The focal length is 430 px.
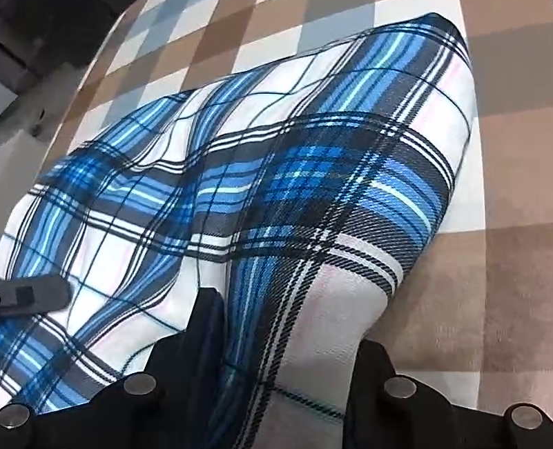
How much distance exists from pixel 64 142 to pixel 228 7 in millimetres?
249

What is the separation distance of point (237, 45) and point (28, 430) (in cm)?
33.0

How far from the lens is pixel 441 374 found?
14.7 cm

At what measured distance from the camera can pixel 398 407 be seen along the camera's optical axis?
0.08 meters

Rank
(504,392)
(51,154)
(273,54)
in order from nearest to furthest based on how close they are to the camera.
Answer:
1. (504,392)
2. (273,54)
3. (51,154)

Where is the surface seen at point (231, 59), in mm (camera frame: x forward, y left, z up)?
(329, 37, 135)

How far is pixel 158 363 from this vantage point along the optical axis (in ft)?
0.30

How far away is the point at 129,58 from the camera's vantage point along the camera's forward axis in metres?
0.46

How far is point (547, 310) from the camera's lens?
0.14 metres

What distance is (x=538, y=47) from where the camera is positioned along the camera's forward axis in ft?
0.58

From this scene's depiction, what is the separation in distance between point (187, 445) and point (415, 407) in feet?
0.14

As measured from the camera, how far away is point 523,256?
0.15 m

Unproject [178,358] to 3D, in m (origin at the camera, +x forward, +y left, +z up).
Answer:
(0.092, 0.022, -0.031)

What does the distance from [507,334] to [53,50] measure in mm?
2332

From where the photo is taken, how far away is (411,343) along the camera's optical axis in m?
0.16

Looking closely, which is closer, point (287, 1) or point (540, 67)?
point (540, 67)

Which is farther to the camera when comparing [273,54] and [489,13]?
[273,54]

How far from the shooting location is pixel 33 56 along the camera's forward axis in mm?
1920

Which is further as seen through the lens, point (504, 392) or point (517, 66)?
point (517, 66)

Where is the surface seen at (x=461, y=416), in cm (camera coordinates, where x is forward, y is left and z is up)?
(7.6, -3.8, -4.0)

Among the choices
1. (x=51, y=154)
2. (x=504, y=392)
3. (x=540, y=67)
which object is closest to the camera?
(x=504, y=392)

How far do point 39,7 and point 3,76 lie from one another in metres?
0.70

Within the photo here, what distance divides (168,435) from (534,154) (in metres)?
0.18
